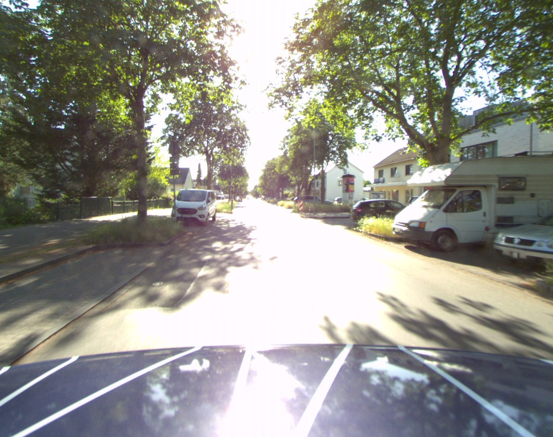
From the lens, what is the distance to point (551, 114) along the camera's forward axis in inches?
439

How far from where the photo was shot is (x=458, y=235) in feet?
29.2

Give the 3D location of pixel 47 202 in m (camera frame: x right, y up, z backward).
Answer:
(-13.91, 0.98, -16.51)

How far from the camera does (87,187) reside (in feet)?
56.3

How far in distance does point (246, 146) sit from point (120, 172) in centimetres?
1082

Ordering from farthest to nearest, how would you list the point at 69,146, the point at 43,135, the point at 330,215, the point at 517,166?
the point at 330,215 → the point at 69,146 → the point at 43,135 → the point at 517,166

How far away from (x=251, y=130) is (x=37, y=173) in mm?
14887

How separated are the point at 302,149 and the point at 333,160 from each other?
5.75m

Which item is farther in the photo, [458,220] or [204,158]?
[204,158]

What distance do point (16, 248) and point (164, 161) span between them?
32337 mm

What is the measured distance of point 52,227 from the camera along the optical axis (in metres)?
11.9

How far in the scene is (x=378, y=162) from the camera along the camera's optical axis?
47.6 m

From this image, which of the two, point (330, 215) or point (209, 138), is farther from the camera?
point (209, 138)

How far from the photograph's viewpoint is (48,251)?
24.2 feet

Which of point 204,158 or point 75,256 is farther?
point 204,158

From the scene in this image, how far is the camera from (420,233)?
8968mm

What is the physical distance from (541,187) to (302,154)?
72.0 feet

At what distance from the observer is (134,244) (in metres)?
8.68

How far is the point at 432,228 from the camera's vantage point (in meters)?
8.90

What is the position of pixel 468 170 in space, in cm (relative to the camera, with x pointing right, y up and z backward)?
(530, 138, -861)

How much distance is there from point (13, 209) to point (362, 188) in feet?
225

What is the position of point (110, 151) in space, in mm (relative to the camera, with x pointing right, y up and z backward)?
(-9699, 3870, -15945)

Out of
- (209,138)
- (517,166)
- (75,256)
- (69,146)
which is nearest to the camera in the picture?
(75,256)
